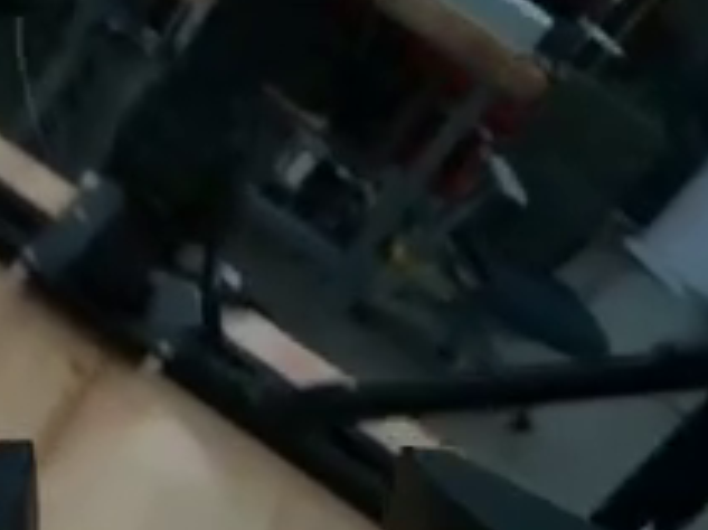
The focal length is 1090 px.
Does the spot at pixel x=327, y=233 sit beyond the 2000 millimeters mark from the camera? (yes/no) Yes
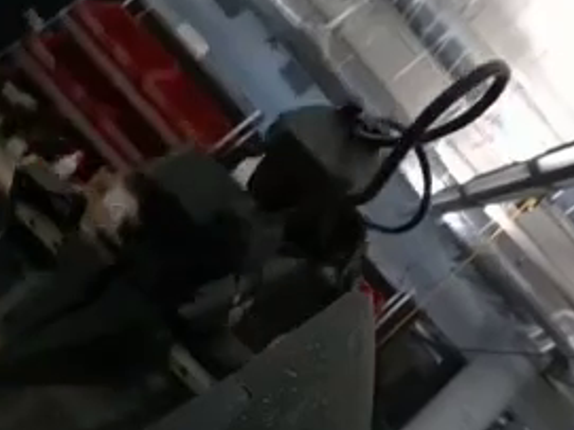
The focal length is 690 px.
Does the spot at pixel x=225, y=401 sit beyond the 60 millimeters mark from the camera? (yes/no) Yes
